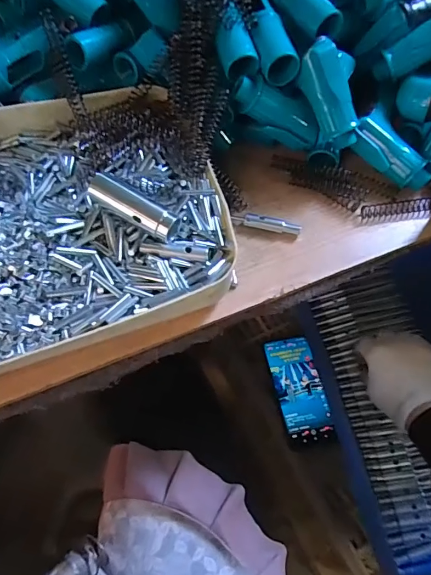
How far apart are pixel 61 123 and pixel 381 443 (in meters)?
0.501

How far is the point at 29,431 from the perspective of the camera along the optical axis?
2.592ft

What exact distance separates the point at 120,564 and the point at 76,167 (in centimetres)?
37.6

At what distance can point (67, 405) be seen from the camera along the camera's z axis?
817 mm

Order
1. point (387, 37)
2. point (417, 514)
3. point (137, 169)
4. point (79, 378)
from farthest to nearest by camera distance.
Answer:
point (417, 514) → point (387, 37) → point (137, 169) → point (79, 378)

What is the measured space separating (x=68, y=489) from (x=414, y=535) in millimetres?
620

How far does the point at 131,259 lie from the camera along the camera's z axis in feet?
1.017

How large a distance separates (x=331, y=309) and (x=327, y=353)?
66 mm

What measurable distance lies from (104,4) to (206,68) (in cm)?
11.4

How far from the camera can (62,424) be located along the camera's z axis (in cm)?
81.3

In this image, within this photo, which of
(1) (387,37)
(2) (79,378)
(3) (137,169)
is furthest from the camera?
(1) (387,37)

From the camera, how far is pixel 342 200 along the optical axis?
1.289ft

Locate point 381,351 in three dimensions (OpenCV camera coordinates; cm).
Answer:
(19.1, 7.4, 48.5)

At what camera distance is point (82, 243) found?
0.317 m

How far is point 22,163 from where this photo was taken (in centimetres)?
36.7

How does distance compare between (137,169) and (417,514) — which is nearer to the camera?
(137,169)

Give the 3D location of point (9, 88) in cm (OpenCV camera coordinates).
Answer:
(-17.9, -17.3, 36.7)

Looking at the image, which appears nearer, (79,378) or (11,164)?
(79,378)

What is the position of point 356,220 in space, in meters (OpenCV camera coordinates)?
(0.128, -0.061, 0.386)

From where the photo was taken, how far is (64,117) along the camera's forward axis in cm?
38.0

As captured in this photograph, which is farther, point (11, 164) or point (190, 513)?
point (190, 513)

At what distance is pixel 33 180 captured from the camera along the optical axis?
1.161 ft

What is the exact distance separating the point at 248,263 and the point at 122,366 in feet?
0.442
